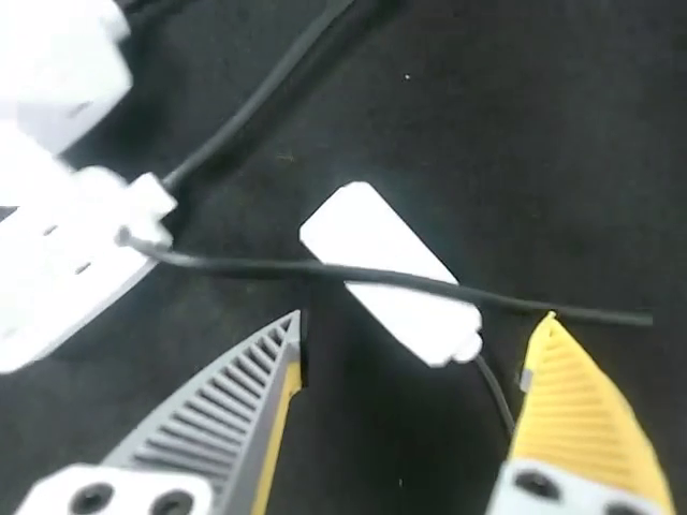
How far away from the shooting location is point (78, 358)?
136 millimetres

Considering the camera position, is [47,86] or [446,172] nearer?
[47,86]

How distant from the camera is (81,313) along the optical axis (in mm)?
120

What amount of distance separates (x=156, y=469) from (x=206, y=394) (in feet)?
0.06

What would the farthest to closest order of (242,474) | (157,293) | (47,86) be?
(157,293) → (47,86) → (242,474)

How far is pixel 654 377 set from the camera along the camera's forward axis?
15.7 centimetres

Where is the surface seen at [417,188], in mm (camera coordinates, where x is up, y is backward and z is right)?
(19, -147, 26)

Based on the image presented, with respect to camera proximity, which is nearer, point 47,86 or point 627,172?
point 47,86

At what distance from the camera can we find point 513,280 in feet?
0.50

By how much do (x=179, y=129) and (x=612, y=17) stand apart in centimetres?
13.9

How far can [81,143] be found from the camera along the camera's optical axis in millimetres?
135

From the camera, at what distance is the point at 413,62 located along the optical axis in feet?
0.48

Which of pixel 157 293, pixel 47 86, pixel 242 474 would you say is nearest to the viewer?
pixel 242 474

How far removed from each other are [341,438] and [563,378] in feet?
0.23

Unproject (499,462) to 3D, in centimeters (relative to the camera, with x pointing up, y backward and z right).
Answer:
(-6.5, -15.1, 5.2)

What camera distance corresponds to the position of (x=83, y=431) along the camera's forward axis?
5.37 inches

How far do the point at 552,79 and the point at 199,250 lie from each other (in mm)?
119

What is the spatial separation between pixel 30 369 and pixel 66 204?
0.05 metres

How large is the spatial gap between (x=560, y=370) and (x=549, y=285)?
5.7 cm

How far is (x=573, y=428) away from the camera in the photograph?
86 millimetres

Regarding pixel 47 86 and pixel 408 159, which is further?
pixel 408 159

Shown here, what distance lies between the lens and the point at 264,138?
142mm

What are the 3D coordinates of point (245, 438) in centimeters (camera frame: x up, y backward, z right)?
(-3.3, -8.5, -1.5)
